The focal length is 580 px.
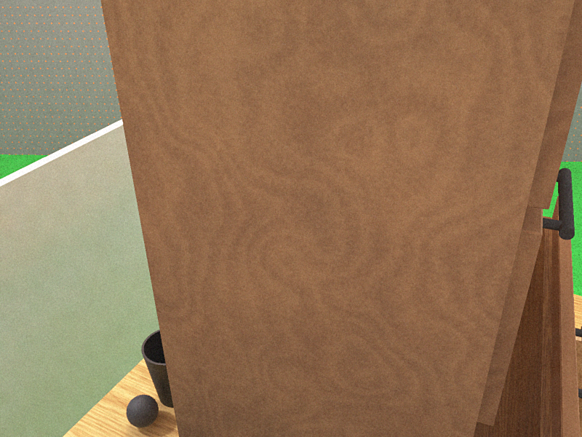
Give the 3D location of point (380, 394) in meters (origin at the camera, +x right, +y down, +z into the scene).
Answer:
(0.058, 0.113, 0.375)

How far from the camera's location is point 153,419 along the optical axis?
0.776 metres

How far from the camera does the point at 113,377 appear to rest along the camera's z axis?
1.343 m

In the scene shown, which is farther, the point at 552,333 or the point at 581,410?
the point at 581,410

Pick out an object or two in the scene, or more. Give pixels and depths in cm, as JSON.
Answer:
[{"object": "ball", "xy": [142, 411], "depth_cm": 76.6}]

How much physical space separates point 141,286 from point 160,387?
0.590m

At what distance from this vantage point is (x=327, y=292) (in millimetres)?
347

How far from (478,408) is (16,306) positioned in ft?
3.024

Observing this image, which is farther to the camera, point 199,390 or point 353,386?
point 199,390

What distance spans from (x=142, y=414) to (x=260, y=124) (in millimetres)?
582

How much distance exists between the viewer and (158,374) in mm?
772

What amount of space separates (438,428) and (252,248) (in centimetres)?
16.7

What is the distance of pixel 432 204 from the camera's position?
29.3cm

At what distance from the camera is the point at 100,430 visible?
0.785 meters

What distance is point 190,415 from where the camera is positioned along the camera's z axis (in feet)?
1.526

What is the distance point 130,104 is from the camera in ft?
1.081

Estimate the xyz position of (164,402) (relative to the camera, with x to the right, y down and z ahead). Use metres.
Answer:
(-0.178, 0.258, 0.814)

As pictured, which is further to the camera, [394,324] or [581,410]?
[581,410]
